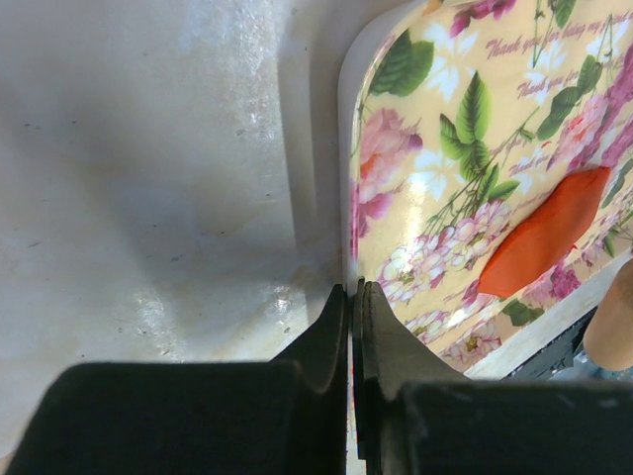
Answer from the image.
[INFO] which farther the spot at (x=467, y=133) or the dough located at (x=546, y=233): The dough located at (x=546, y=233).
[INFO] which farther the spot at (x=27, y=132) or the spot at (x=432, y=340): The spot at (x=432, y=340).
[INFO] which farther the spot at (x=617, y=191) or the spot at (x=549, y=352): The spot at (x=549, y=352).
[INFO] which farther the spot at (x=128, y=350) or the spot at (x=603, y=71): The spot at (x=603, y=71).
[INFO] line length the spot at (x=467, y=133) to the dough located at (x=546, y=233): 4 in.
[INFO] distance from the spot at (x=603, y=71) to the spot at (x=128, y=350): 8 in.
